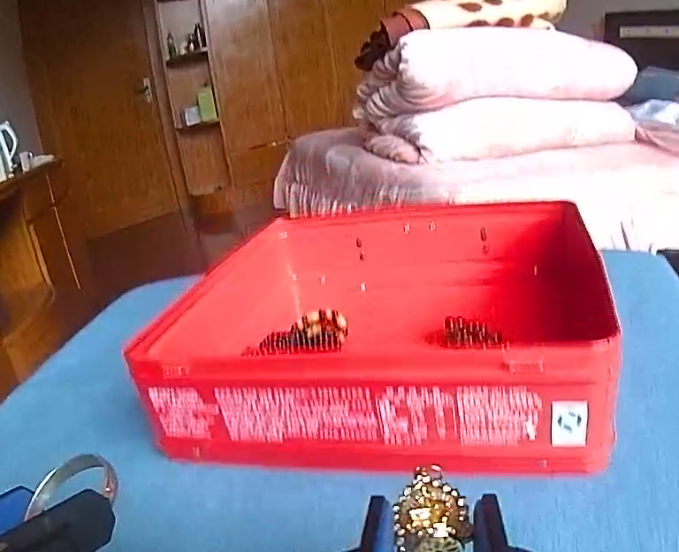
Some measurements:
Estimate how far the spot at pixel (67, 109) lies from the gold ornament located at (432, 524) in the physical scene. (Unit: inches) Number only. 165.1
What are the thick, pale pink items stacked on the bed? Folded bedding
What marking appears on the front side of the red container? The front side bears blocks of small white printed text and a white label with a dark symbol.
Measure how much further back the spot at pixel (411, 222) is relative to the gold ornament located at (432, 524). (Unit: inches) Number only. 12.6
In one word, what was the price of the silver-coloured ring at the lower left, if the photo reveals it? Unknown
